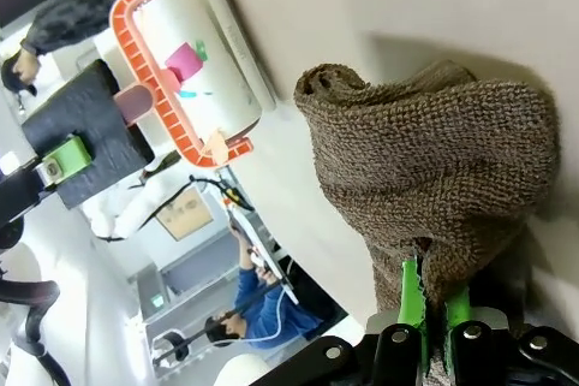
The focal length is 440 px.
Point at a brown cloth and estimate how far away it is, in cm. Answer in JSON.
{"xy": [439, 160], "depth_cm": 11.0}
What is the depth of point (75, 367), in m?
2.556
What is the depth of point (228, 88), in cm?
25.3
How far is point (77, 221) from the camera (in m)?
4.543
